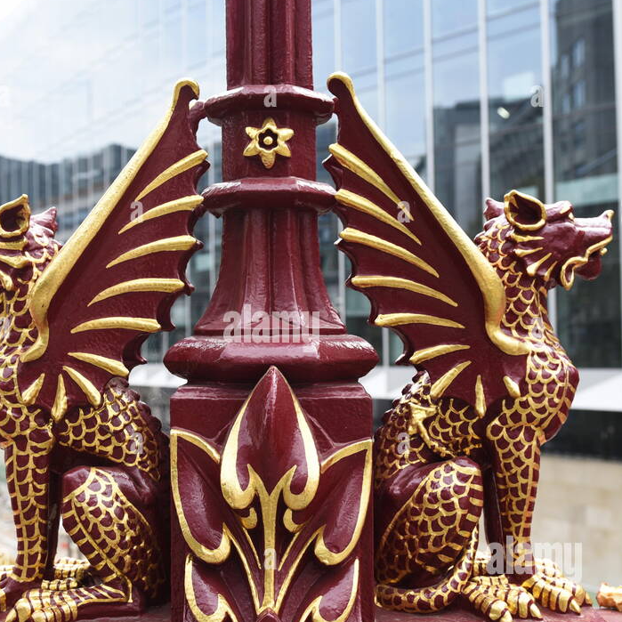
- What does the red dragon statue at column 459, row 375 measure lengthwise? (in meters) Answer in a sentence.
- That's around 0.80 meters.
- What distance separates the red dragon statue at column 459, row 375 from the camera? (in meters) Tell me briefly.
- 1.39 meters or so.
